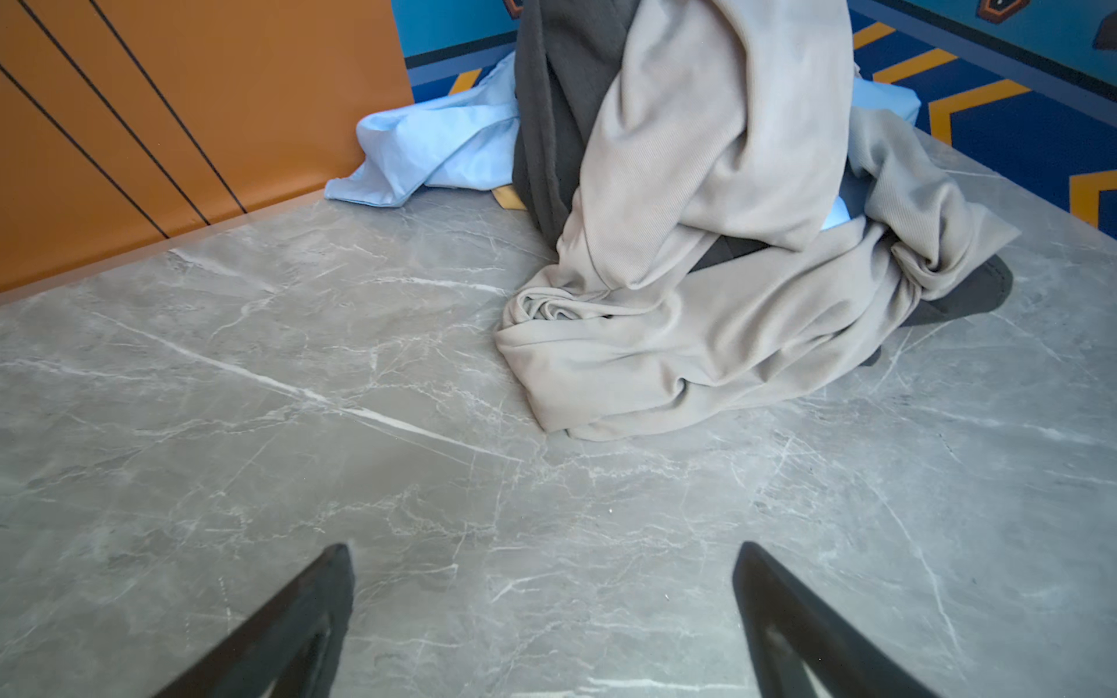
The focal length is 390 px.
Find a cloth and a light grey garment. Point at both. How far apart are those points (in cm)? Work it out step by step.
Cloth: at (444, 141), depth: about 33.0 cm
Light grey garment: at (637, 345), depth: about 29.2 cm
Difference across the image: about 22.3 cm
Depth difference = 33.0 - 29.2 = 3.8 cm
Straight-line distance = sqrt(difference across the image^2 + depth difference^2) = sqrt(22.3^2 + 3.8^2) = 22.6 cm
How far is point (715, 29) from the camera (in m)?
0.241
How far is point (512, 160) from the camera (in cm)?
36.0
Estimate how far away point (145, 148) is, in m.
0.338
